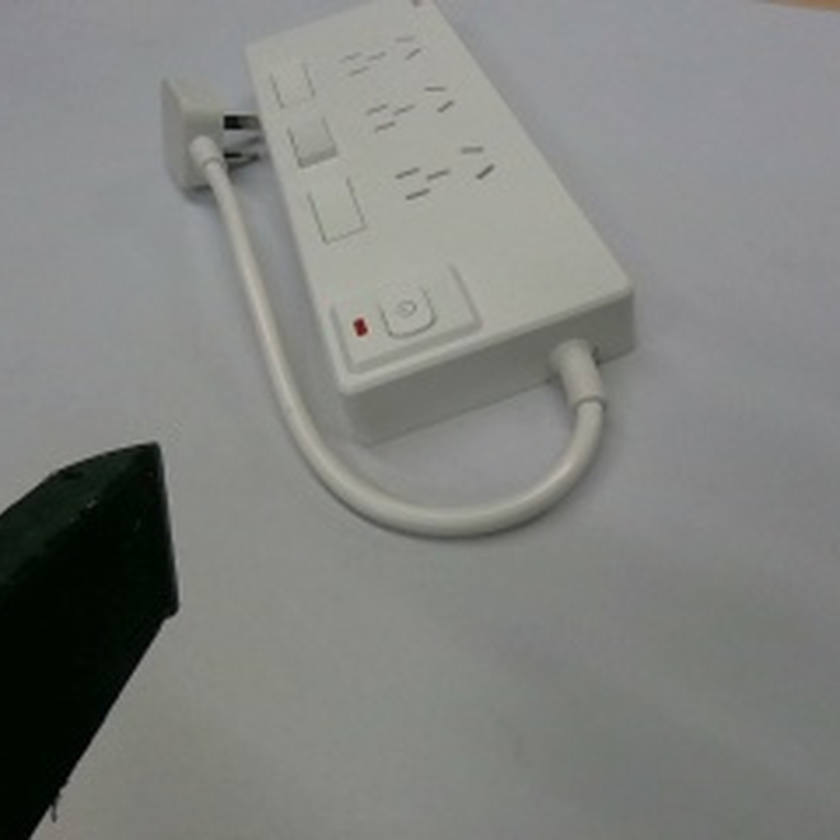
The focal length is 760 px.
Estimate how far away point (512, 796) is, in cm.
16.0
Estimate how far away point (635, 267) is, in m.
0.244
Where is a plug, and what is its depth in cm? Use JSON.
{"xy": [194, 106], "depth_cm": 28.8}
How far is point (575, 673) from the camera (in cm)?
17.2
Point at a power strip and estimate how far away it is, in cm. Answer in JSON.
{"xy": [467, 274], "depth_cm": 22.0}
